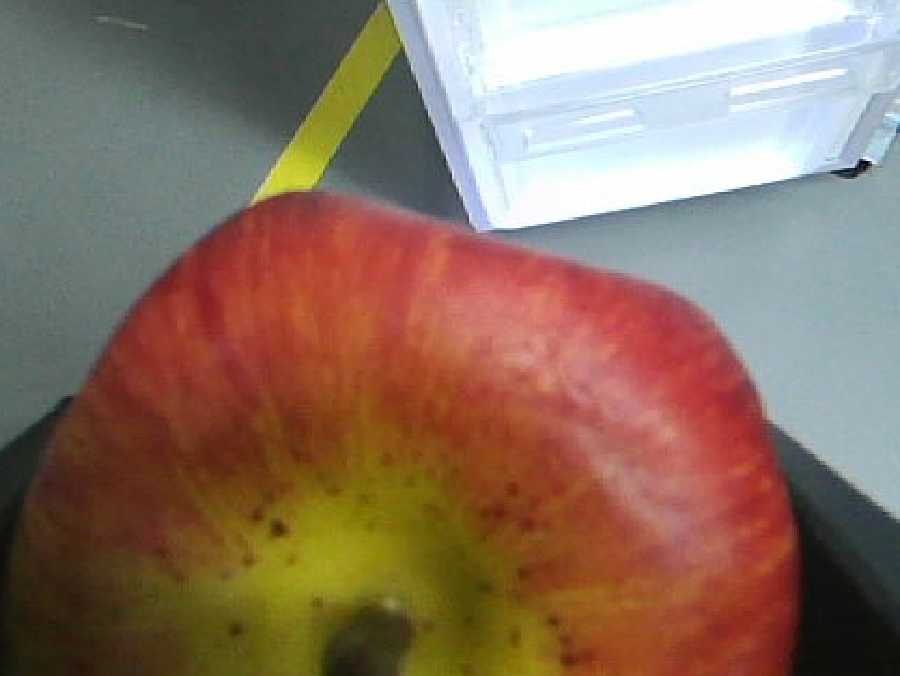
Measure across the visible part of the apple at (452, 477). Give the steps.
Actual size ~ 6.5 cm
Edges: (37, 477), (782, 477)
Apparent size = 782 - 37 = 745 px
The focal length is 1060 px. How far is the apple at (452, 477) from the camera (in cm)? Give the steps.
Distance from the camera = focal length * actual size / apparent size = 1060 * 6.5 / 745 = 9.2 cm
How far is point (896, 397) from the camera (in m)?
1.032
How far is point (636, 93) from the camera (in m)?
0.730
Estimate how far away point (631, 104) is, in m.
0.741
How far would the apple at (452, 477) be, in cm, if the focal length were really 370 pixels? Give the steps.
Distance from the camera = focal length * actual size / apparent size = 370 * 6.5 / 745 = 3.2 cm
